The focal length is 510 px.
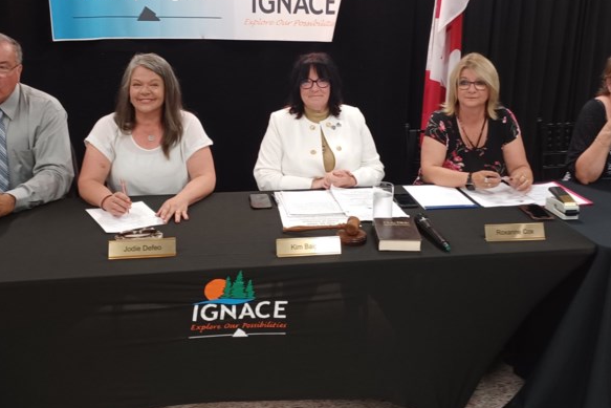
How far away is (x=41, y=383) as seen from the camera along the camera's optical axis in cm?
143

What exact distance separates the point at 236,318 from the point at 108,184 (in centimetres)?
86

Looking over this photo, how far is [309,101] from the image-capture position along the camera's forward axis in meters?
2.15

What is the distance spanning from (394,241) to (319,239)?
0.67ft

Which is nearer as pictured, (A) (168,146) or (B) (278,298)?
(B) (278,298)

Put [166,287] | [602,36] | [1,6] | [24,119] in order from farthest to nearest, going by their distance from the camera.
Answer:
1. [602,36]
2. [1,6]
3. [24,119]
4. [166,287]

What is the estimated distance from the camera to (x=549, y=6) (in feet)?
11.3

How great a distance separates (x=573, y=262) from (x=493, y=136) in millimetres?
786

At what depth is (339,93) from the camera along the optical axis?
2.17m

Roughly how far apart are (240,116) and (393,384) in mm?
2095

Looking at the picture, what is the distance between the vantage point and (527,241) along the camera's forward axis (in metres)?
1.50

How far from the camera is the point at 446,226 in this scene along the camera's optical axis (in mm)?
1601

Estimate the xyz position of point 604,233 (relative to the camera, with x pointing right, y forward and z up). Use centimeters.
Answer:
(88, 155, -8)

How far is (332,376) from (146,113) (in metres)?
1.15

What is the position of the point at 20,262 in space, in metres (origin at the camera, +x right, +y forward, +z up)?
(-0.73, 1.34, -0.15)

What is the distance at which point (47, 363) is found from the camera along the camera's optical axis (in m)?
1.41

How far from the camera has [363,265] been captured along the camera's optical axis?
1.39 meters

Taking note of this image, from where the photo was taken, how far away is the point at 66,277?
127 cm

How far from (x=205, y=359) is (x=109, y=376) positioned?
27 centimetres

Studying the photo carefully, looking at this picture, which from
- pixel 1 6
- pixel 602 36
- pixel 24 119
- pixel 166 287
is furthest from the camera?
pixel 602 36

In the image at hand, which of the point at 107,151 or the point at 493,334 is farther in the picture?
the point at 107,151

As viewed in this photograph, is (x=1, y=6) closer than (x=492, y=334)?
No

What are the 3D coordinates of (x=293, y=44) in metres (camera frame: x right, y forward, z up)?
(-0.07, 3.12, 0.99)
